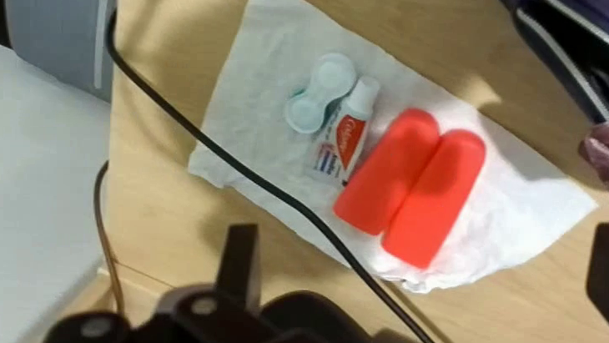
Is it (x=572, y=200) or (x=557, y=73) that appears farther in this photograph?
(x=572, y=200)

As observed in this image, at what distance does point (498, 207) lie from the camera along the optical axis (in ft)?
1.461

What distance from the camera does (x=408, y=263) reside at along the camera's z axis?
1.550 ft

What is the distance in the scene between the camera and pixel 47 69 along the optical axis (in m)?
1.257

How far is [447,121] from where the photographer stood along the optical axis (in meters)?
0.428

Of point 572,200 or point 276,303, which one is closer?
point 572,200

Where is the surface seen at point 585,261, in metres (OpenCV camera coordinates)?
(0.209, 0.067, 0.450)

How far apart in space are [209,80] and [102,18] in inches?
30.14

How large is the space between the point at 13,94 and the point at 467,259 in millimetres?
1137

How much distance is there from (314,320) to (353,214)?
12.2 centimetres

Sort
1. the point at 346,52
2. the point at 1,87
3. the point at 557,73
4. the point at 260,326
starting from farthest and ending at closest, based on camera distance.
the point at 1,87
the point at 346,52
the point at 557,73
the point at 260,326

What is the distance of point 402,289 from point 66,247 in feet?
2.378

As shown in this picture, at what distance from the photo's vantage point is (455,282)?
0.471 metres

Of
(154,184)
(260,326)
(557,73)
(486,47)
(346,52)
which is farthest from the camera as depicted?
(154,184)

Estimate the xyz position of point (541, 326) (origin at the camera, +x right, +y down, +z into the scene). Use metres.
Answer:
(0.192, 0.126, 0.490)

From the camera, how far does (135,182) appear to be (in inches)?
21.80

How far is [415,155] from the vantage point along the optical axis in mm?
430

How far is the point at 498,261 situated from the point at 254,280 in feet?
1.168

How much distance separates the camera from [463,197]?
43.5cm

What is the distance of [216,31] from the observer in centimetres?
45.4

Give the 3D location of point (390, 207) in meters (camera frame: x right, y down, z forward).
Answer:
(0.065, 0.027, 0.456)

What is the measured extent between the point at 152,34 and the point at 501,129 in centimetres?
26.9

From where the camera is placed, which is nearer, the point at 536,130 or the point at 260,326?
the point at 260,326
